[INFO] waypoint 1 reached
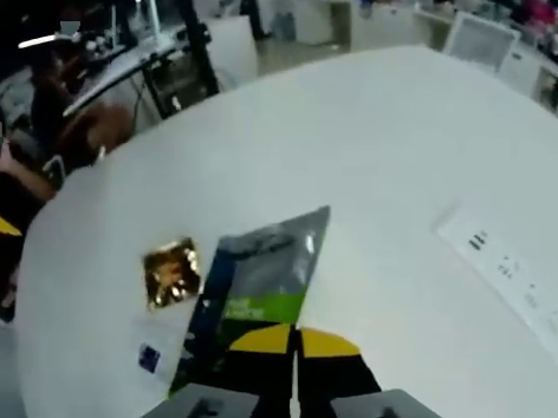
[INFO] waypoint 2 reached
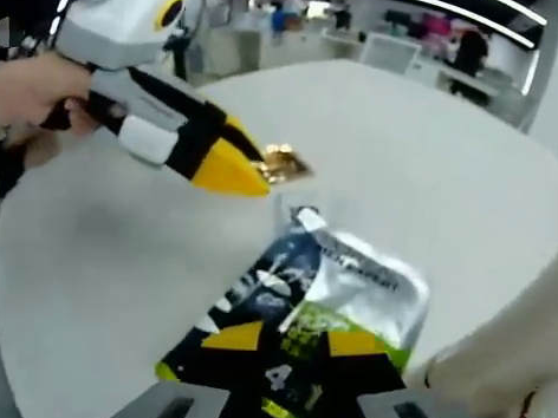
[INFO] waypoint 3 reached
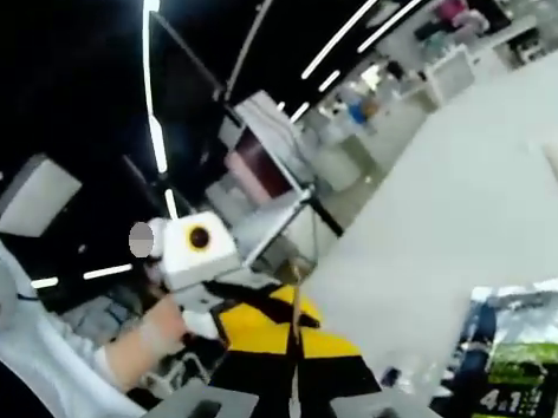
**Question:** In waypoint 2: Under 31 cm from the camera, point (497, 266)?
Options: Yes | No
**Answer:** Yes

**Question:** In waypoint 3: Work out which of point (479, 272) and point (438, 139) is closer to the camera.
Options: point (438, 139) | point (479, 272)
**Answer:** point (479, 272)

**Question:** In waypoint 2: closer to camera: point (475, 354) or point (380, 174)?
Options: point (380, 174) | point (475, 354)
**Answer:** point (475, 354)

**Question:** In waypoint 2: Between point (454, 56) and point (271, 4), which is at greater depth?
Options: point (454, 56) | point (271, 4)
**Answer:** point (271, 4)

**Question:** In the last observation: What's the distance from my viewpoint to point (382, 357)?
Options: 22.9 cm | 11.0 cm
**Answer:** 22.9 cm

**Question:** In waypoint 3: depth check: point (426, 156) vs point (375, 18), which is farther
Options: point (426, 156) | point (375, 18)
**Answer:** point (375, 18)

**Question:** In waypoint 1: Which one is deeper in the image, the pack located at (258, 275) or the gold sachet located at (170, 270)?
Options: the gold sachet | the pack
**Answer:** the gold sachet

